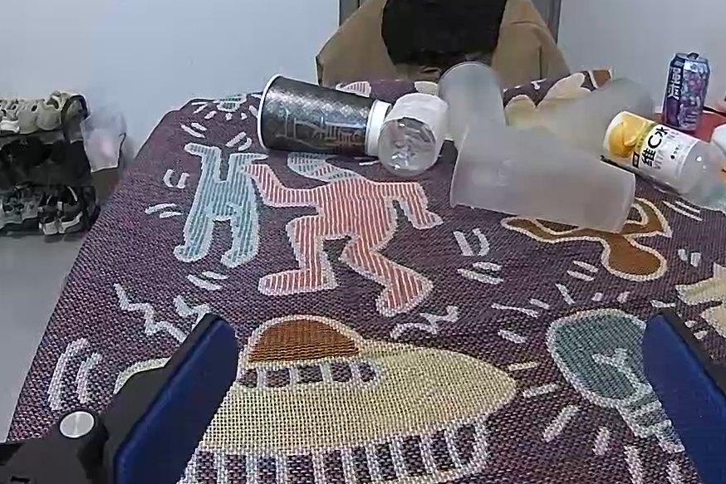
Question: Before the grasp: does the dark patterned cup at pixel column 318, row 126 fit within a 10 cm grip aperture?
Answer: Yes

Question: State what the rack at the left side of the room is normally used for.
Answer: It is normally used for storing shoes.

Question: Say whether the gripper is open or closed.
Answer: The gripper is open.

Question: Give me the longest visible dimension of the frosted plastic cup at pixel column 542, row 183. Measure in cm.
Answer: 15.5

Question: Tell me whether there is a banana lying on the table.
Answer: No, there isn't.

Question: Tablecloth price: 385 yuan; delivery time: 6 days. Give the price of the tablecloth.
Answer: 385 yuan

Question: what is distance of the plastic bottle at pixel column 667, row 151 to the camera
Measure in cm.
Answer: 50.1

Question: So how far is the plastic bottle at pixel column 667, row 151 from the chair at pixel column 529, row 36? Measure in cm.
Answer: 63.8

